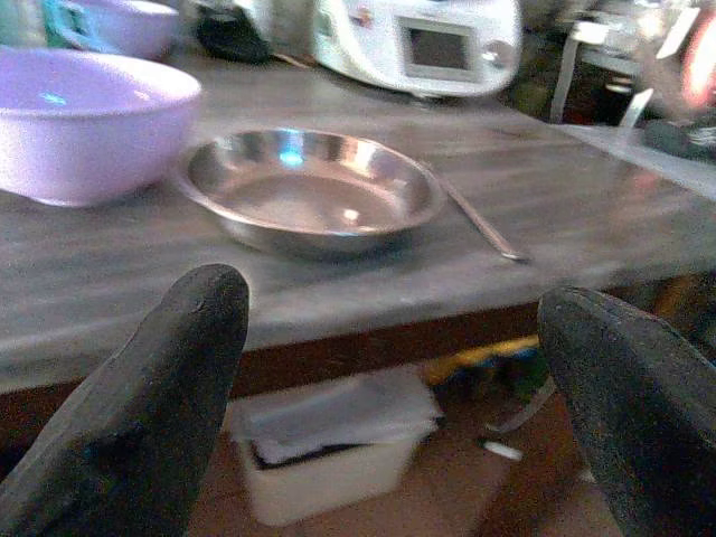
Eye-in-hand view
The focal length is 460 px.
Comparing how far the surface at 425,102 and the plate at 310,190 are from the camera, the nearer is the plate at 310,190.
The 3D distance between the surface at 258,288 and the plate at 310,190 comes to 10.6 centimeters.
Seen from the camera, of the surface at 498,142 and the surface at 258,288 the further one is the surface at 498,142.
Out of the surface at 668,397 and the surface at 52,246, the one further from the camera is the surface at 52,246.
